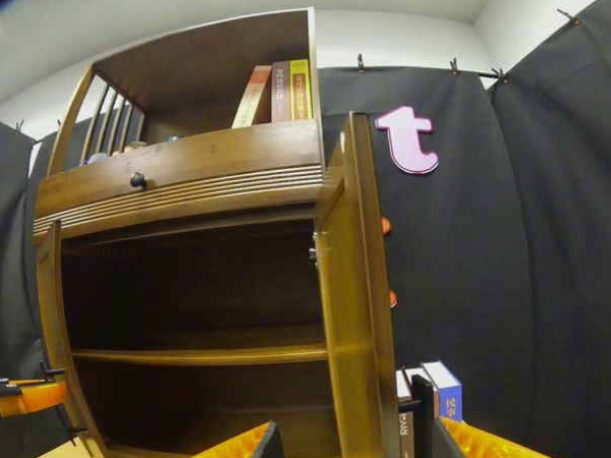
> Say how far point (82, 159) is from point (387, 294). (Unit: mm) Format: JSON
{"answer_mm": 803}
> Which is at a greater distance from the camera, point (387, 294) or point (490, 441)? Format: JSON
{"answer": "point (387, 294)"}
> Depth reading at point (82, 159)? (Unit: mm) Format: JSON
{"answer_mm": 646}
